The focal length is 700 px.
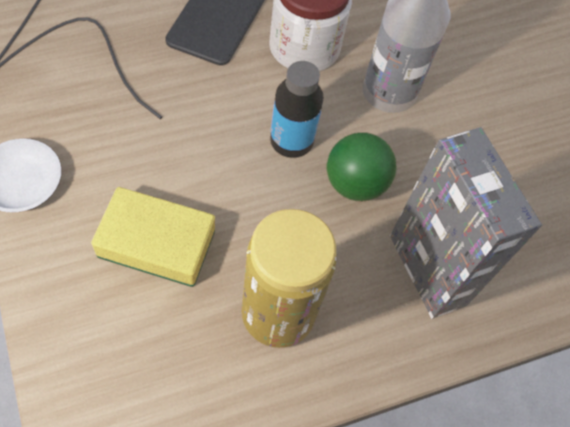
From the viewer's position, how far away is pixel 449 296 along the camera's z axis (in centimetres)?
59.6

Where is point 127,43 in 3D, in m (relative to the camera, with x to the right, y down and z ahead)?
(-0.175, -0.189, 0.764)

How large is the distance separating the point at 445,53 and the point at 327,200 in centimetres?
23.9

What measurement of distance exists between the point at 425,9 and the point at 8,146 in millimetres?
416

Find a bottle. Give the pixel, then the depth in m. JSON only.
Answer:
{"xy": [297, 111], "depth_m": 0.645}

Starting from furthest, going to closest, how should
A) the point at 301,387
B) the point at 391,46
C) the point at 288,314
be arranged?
the point at 391,46, the point at 301,387, the point at 288,314

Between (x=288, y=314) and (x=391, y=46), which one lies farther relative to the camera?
(x=391, y=46)

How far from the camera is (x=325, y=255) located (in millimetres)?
502

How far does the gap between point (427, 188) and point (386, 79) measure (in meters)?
0.177

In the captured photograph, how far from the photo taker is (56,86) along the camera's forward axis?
0.729 meters

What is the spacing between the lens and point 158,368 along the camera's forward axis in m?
0.603

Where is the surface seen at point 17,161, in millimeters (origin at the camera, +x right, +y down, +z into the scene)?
(-266, -51, 678)

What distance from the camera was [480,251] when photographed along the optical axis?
0.524m

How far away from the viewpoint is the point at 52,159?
67.1 cm

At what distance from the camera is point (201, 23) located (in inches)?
30.50

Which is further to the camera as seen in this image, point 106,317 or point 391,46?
point 391,46

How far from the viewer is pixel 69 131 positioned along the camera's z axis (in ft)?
2.313

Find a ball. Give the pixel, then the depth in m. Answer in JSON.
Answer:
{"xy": [362, 166], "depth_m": 0.643}

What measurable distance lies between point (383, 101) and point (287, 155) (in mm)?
119
